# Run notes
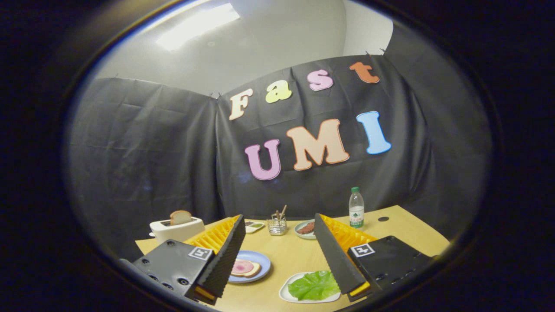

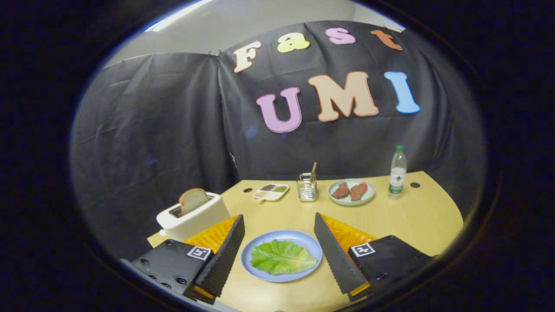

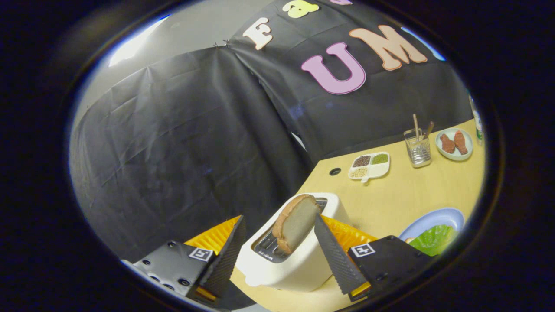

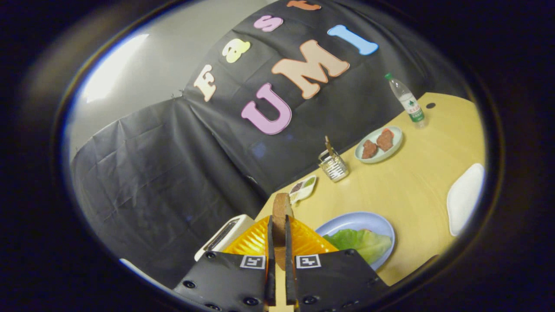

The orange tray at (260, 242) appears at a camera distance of 8.9 cm.
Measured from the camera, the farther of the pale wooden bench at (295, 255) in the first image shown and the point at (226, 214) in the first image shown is the point at (226, 214) in the first image shown.
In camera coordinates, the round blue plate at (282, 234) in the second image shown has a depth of 36.6 cm.
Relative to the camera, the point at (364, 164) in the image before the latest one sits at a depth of 49.3 cm.
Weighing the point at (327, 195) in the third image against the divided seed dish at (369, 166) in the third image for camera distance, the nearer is the point at (327, 195) in the third image.
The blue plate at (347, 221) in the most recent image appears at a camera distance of 26.5 cm.
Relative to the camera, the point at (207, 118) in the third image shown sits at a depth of 66.3 cm.
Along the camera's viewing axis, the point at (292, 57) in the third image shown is 63.4 cm out.
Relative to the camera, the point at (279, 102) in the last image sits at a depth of 79.6 cm.
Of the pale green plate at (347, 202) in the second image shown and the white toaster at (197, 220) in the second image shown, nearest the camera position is the white toaster.
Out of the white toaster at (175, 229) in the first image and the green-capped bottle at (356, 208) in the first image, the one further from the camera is the green-capped bottle.
